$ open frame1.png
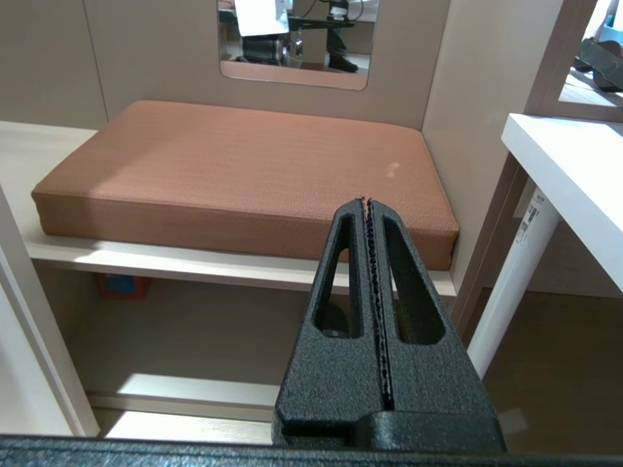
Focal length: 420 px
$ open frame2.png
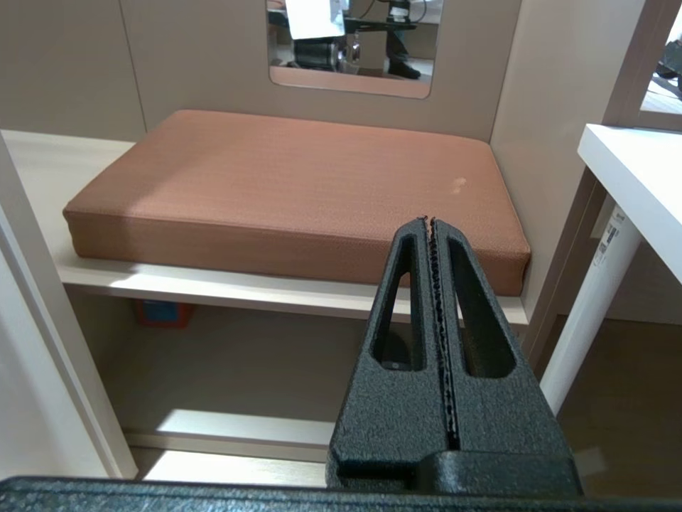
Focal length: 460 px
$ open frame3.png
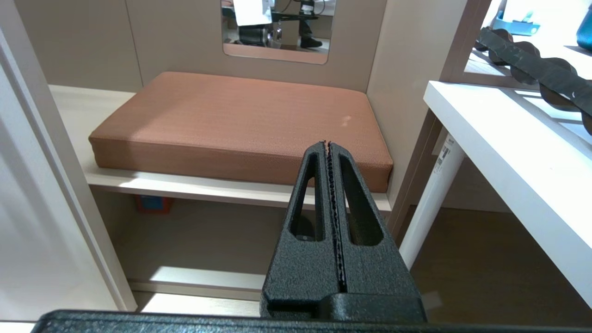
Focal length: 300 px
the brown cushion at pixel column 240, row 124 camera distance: 28.8 in.
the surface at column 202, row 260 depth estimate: 36.6 in.
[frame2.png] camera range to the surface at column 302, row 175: 31.1 in.
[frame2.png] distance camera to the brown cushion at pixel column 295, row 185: 29.9 in.
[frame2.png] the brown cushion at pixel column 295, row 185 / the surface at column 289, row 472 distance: 21.7 in.
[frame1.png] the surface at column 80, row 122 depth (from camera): 41.9 in.
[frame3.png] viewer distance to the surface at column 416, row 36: 23.5 in.
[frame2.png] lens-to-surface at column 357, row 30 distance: 35.8 in.
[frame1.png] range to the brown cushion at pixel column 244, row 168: 29.7 in.
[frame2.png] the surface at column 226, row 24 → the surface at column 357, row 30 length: 10.2 in.
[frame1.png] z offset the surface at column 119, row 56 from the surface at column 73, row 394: 7.7 in.
